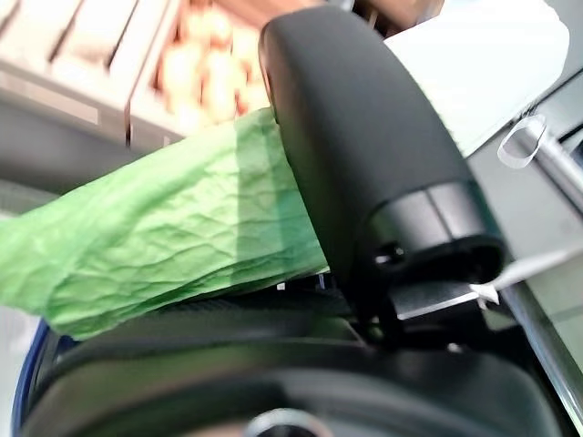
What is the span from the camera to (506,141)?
1218mm

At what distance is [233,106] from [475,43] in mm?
390

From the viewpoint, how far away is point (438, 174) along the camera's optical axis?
48mm

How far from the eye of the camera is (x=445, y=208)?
0.149ft

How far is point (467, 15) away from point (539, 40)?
0.046 m

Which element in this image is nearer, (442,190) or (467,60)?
(442,190)

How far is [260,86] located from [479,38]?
1.474ft

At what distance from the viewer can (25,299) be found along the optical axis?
79mm

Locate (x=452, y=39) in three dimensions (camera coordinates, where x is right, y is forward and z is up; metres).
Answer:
(0.076, 0.127, 0.081)

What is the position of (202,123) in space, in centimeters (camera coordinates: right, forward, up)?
(-13.0, 42.0, 13.7)

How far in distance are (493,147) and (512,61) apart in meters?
1.433

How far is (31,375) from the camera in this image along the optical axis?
27.5cm

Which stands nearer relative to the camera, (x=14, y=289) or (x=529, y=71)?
(x=14, y=289)

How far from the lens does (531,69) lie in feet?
0.469

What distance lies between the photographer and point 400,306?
0.052 metres

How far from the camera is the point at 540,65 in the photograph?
5.66 inches
